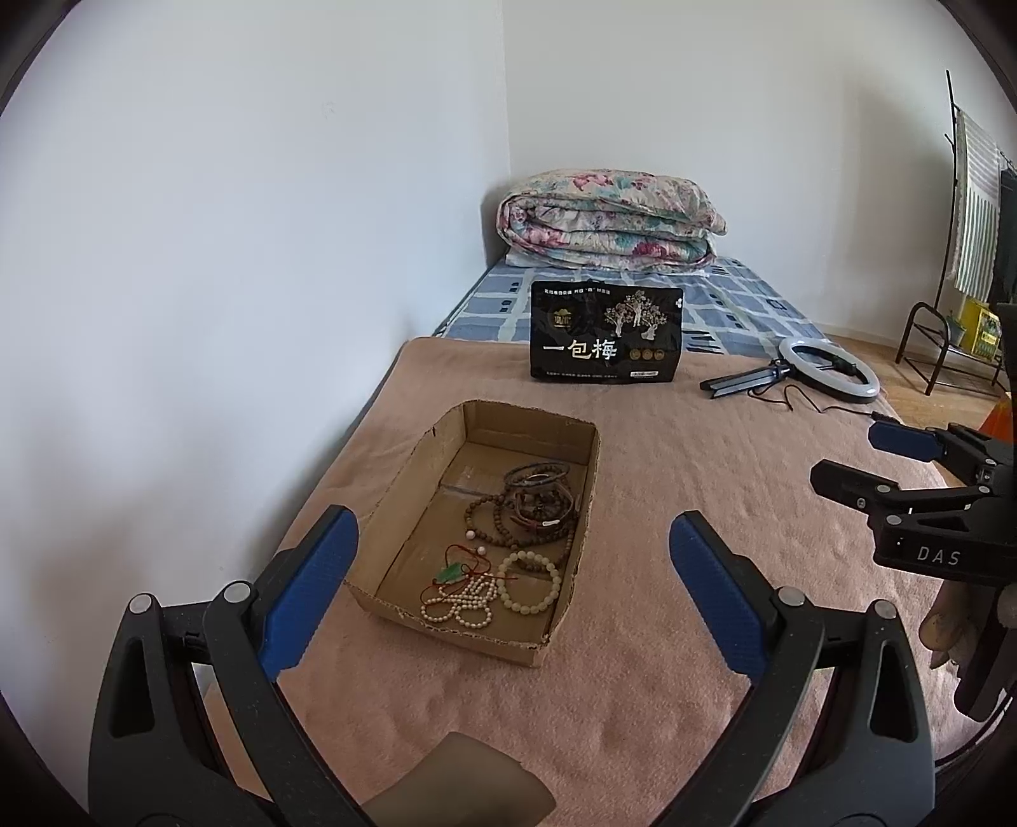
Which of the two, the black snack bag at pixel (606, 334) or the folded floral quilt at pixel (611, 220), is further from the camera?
the folded floral quilt
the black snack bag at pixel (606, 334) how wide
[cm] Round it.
15 cm
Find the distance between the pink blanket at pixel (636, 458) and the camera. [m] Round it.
0.45 m
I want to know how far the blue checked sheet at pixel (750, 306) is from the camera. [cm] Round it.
94 cm
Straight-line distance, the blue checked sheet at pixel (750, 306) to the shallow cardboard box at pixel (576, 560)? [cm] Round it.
99 cm
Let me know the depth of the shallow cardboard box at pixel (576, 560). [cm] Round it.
28 cm
